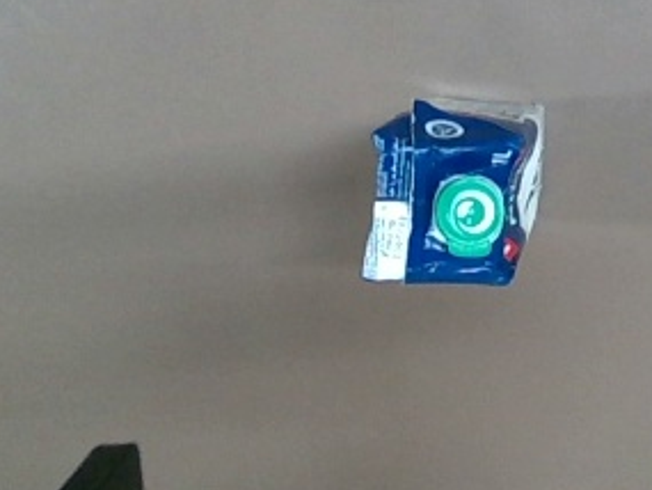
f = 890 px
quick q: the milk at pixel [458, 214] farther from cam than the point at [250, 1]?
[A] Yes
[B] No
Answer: B
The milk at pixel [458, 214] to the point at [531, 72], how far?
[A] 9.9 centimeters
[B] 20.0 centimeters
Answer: B
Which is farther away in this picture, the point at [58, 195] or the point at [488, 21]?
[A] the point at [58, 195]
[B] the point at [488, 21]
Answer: A
